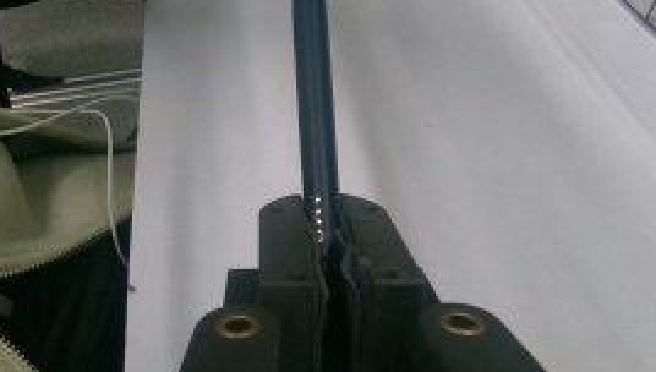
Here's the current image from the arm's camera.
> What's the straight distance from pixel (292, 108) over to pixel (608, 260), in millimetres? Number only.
144
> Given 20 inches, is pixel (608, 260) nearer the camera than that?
yes
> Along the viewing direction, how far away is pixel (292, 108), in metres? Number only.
0.255
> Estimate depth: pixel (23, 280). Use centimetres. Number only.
21.8
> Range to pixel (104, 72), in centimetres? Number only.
131.7
